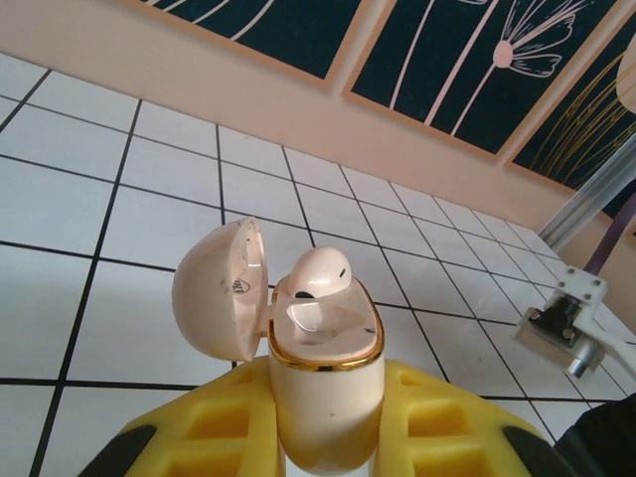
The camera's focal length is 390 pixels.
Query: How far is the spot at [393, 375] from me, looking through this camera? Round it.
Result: 8 cm
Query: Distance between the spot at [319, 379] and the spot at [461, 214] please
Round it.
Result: 71 cm
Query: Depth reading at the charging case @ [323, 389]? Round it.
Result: 6 cm
